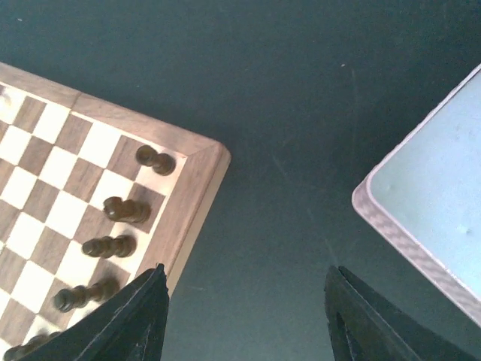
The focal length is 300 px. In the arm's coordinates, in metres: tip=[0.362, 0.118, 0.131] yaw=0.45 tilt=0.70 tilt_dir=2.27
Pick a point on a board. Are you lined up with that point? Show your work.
Board: at (71, 143)
Where the gripper would land if lowered vertically: (279, 264)
Offset right in the picture ≈ -0.169 m
Offset up in the picture ≈ 0.097 m
Picture right, in the arm's axes = (cos(yaw), sin(yaw)) = (cos(0.45), sin(0.45)) = (0.900, 0.435)
Picture up, in the arm's axes = (-sin(yaw), cos(yaw)) = (-0.435, 0.900)
Move = offset right * picture right + offset up * picture up = -0.169 * (0.900, 0.435) + 0.097 * (-0.435, 0.900) = (-0.194, 0.014) m
Target = tip + move = (0.362, 0.118) + (-0.194, 0.014) = (0.168, 0.132) m
Length of the move = sqrt((-0.194)^2 + 0.014^2) = 0.195 m
Lined up (within 0.02 m)? 0.195 >= 0.02, so no
